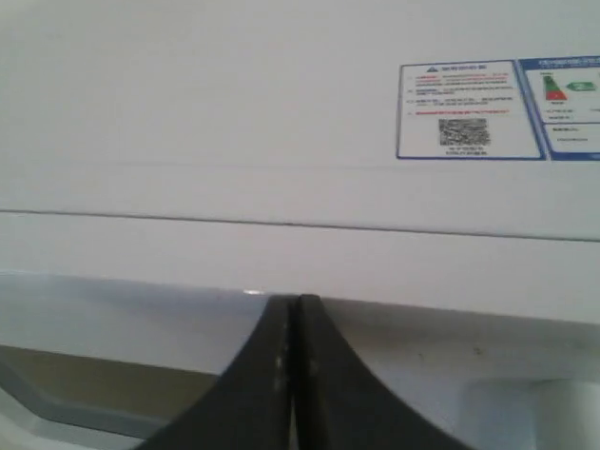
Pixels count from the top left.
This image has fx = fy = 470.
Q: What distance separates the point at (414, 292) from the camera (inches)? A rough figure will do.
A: 5 in
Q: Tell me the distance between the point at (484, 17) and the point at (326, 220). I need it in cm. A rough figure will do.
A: 15 cm
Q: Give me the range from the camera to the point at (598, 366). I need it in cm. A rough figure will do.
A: 11 cm
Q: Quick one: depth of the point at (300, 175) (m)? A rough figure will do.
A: 0.16 m
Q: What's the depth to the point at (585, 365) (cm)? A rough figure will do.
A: 12 cm
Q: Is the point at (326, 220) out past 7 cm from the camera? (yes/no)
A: yes
